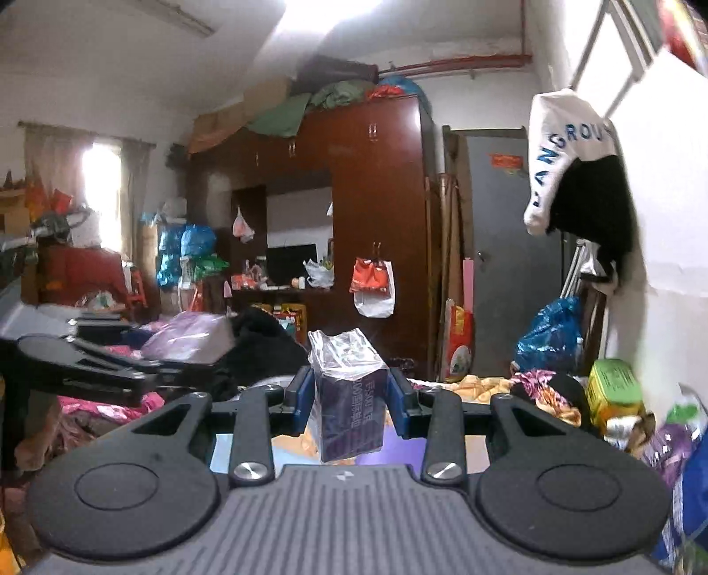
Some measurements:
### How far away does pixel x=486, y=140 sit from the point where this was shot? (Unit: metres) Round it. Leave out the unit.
2.4

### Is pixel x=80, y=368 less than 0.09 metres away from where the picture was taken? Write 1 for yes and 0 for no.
0

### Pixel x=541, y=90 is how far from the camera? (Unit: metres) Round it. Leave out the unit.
2.1

